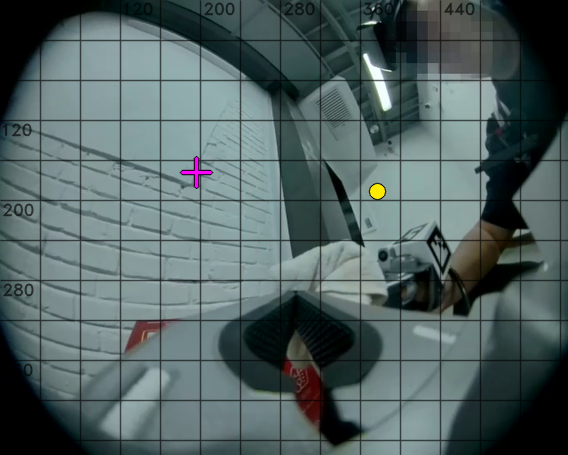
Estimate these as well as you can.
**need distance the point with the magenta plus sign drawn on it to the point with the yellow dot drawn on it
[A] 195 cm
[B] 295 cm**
[B]

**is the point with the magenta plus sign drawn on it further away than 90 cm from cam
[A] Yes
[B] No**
[B]

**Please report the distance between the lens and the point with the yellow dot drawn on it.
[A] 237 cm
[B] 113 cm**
[A]

